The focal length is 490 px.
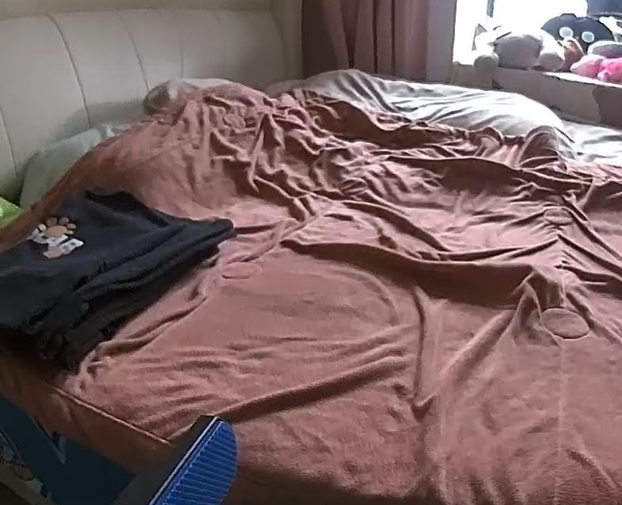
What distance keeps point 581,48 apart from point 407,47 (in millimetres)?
863

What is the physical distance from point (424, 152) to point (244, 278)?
0.64m

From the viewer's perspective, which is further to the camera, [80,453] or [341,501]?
[80,453]

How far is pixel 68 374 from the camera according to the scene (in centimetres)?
40.1

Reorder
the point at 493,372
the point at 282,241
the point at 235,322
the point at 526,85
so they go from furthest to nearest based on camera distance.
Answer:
1. the point at 526,85
2. the point at 282,241
3. the point at 235,322
4. the point at 493,372

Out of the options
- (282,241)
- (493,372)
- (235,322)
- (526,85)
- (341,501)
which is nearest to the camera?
(341,501)

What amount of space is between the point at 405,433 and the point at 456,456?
0.04 m

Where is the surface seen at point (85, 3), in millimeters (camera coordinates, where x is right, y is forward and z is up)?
(-565, 948, 567)

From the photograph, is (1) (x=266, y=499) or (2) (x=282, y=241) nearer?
(1) (x=266, y=499)

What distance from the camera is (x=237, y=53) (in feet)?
4.93

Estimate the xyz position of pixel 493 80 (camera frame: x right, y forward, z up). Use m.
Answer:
(0.666, 1.682, 0.670)

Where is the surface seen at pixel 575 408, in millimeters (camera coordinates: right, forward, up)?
(207, 333, -127)

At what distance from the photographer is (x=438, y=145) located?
107.9 centimetres

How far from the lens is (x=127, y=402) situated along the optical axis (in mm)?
374

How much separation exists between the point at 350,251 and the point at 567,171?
0.60 m

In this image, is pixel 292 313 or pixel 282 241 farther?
pixel 282 241

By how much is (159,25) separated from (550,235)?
109.7 cm

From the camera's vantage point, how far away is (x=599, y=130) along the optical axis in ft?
4.62

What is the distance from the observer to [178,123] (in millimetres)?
897

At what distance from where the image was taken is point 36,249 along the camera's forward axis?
59.9 centimetres

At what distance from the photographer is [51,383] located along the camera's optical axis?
1.274ft

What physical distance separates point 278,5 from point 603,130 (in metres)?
1.29

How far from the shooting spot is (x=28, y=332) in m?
0.38
